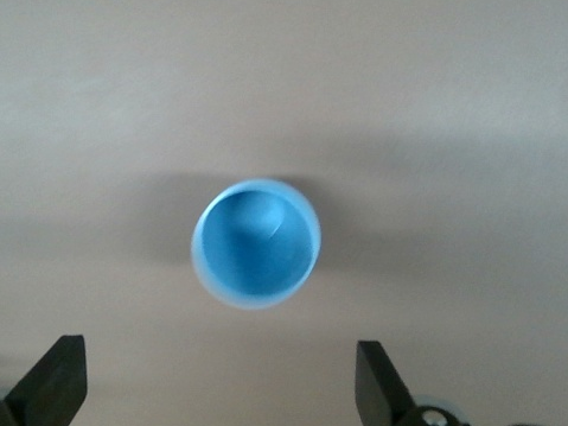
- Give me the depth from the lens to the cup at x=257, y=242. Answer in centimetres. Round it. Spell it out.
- forty centimetres
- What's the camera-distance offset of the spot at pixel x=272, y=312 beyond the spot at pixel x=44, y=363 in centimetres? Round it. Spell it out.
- twenty-eight centimetres
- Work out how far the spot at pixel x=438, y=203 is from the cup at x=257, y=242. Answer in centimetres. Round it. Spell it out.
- sixteen centimetres
